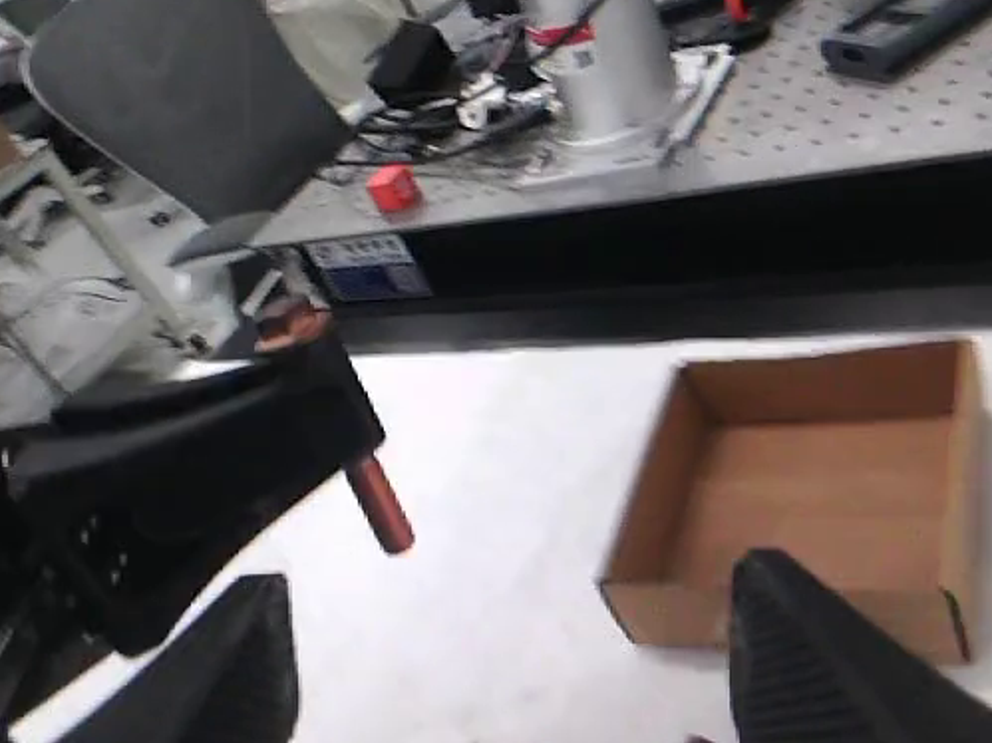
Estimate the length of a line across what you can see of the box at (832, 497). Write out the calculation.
Actual span ~ 15.3 cm
Edge pixels: (632, 490), (974, 503)
Apparent span = sqrt((974 - 632)**2 + (503 - 490)**2) = 342 px
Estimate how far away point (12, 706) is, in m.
0.228
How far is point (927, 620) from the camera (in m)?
0.390
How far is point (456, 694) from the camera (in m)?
0.493
